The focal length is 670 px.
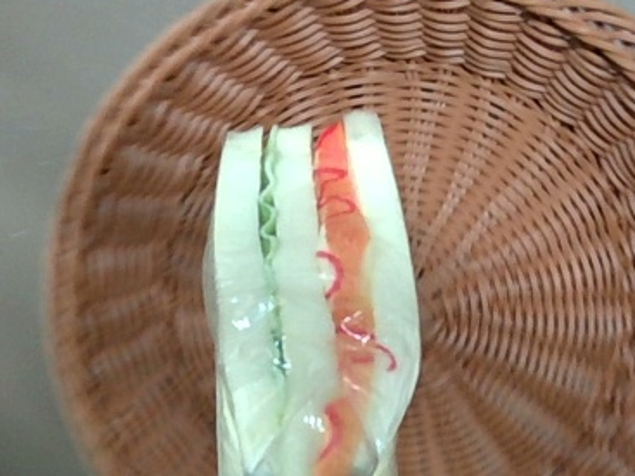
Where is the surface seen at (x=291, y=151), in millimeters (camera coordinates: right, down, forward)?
(-7, -25, 196)

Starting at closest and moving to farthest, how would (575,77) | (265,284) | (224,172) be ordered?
(265,284)
(224,172)
(575,77)

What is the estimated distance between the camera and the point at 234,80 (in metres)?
0.28

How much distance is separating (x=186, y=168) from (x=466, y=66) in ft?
0.43

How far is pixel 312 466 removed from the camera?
0.14 m

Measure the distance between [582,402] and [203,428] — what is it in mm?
181

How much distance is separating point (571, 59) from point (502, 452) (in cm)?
18.1

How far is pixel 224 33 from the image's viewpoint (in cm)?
26.3

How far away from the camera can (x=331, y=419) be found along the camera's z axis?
146 mm

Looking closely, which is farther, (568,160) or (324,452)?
(568,160)

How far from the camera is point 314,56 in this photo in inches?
11.40

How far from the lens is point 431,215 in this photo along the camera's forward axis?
30.2 centimetres

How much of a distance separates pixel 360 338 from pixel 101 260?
172mm

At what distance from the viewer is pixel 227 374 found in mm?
156

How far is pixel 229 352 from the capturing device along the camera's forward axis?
159 mm

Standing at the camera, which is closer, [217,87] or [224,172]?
[224,172]

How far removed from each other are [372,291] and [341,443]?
42mm

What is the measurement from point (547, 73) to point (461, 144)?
4.7 centimetres

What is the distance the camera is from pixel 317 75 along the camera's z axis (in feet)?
0.99

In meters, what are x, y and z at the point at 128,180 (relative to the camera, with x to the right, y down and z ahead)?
(-0.079, -0.024, 0.291)

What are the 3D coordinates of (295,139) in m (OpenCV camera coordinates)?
(-0.006, -0.029, 0.200)

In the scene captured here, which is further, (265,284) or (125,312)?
(125,312)

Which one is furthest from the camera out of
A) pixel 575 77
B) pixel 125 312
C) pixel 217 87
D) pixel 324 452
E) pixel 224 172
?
pixel 125 312
